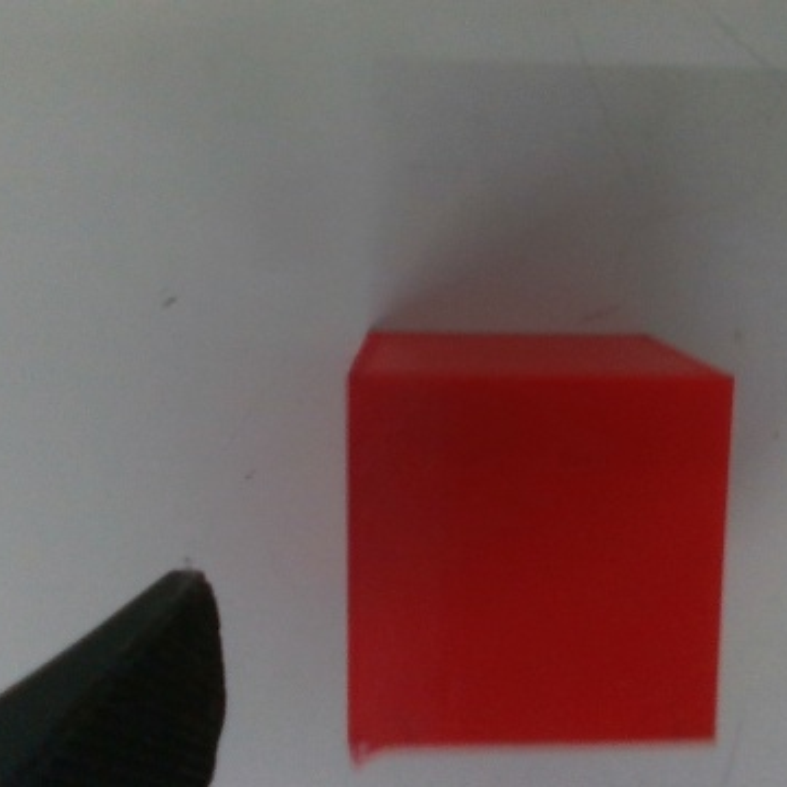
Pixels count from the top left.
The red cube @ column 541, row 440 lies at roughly 5 inches from the camera.
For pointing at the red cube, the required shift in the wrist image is up.
